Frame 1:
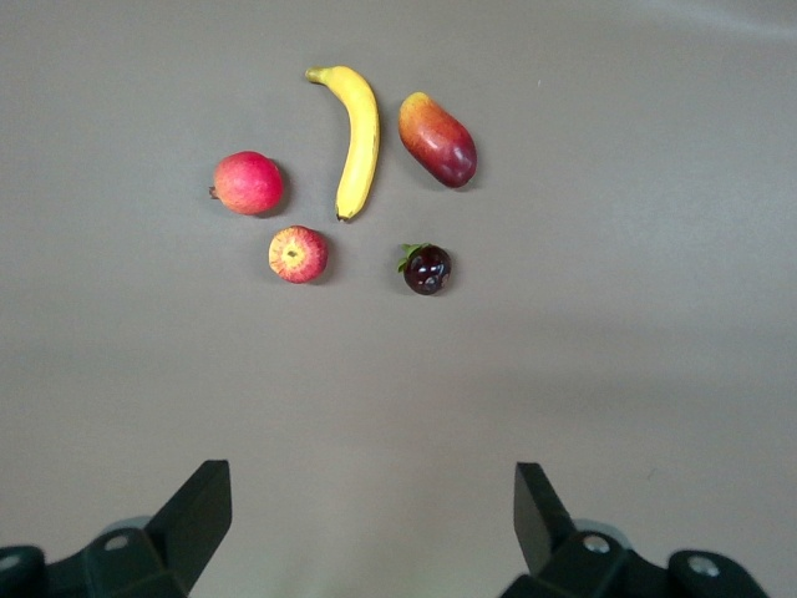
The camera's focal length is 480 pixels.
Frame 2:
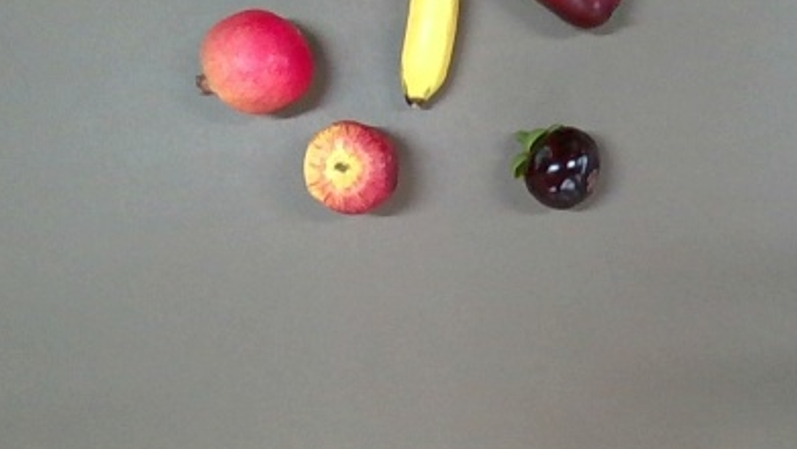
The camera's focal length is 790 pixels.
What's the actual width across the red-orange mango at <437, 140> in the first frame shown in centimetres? 6.2 centimeters
